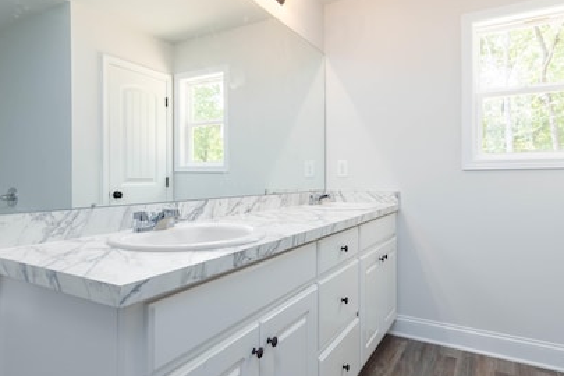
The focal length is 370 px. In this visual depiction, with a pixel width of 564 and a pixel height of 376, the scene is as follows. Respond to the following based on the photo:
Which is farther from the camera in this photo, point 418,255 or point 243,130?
point 418,255

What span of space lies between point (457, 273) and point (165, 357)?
1974mm

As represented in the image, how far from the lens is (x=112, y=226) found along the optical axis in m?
1.26

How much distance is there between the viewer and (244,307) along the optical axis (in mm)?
977

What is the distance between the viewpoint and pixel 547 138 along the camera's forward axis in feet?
6.64

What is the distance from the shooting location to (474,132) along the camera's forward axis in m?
2.14

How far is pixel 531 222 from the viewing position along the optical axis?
202cm

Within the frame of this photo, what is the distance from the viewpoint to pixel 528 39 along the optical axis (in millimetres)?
2082

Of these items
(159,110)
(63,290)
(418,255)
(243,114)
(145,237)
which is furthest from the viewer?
(418,255)

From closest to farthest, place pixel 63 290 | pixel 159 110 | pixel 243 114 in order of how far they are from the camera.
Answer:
1. pixel 63 290
2. pixel 159 110
3. pixel 243 114

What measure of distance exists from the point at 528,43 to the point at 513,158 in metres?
0.67

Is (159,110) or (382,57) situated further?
(382,57)

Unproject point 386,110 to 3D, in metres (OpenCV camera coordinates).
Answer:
(0.70, -0.52, 2.41)

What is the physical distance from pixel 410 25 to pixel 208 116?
4.94 ft

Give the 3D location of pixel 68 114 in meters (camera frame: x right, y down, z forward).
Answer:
(-0.66, -0.23, 1.15)

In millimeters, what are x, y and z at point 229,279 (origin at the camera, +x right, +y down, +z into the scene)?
(-131, 226, 923)

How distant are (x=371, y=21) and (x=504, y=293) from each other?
190cm

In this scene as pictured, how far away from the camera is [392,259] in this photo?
227 cm

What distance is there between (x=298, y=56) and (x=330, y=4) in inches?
21.6

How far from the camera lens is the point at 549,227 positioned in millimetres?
1977

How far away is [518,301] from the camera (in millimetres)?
2070

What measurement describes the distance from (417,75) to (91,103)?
1.90 m

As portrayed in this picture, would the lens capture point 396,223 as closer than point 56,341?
No
